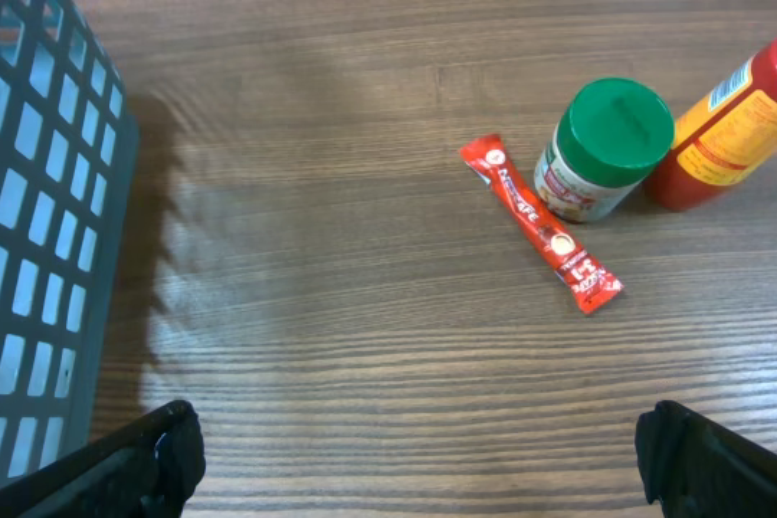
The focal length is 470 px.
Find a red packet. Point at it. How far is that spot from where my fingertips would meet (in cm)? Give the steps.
Where the fingertips would meet: at (422, 425), depth: about 9.5 cm
Red packet: at (593, 282), depth: about 32.5 cm
Ahead = object depth - fingertip depth = 32.5 - 9.5 = 23.0 cm
Right of the fingertips: about 11.7 cm
Down from the fingertips: about -1.8 cm
Total distance = sqrt(ahead^2 + right^2 + down^2) = sqrt(23.0^2 + 11.7^2 + (-1.8)^2) = 25.9 cm
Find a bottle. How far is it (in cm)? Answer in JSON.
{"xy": [737, 127], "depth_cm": 27.8}
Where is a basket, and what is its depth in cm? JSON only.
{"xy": [49, 123], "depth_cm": 24.1}
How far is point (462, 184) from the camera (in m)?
0.36
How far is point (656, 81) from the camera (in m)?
0.40
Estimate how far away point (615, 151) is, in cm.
27.7
